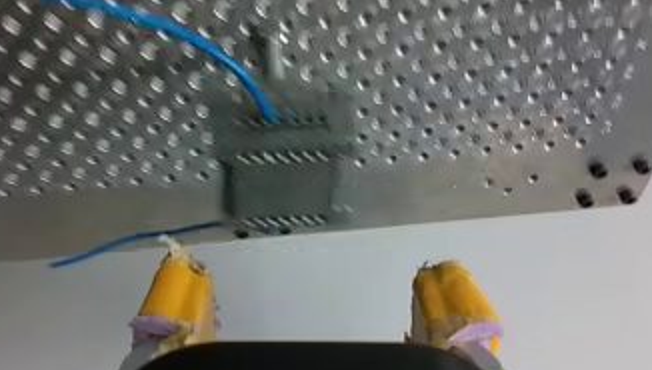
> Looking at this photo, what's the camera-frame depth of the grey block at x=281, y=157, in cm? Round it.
37 centimeters
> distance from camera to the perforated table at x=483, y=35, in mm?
320 millimeters
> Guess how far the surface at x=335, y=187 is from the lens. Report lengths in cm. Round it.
39 centimeters
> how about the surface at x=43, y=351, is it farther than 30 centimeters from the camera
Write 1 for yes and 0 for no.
1
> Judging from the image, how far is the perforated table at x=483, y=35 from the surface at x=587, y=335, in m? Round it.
0.39 meters
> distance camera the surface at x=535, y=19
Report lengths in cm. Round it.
32 centimeters
